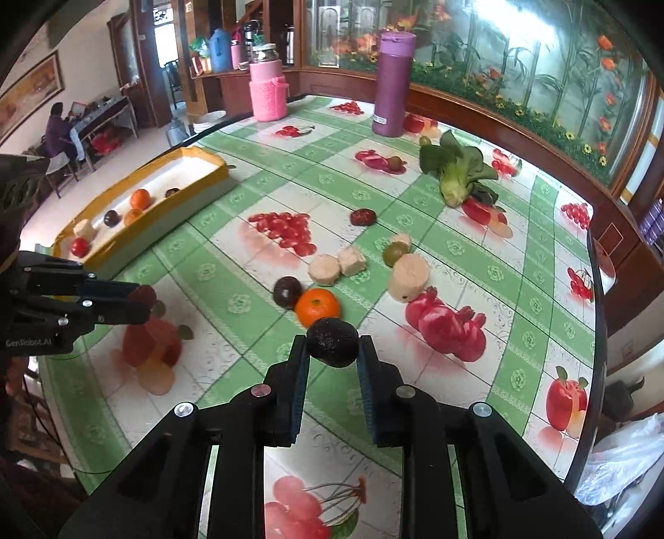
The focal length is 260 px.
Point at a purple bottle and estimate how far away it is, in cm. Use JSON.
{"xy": [392, 83], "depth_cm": 34.5}
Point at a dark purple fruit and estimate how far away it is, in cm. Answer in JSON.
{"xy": [287, 291], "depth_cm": 20.9}
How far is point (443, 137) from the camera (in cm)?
29.9
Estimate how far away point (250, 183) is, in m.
0.329
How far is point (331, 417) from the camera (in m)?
0.168
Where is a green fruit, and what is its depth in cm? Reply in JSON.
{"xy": [394, 252], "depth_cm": 23.6}
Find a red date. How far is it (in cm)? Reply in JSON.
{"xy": [362, 217], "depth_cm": 27.1}
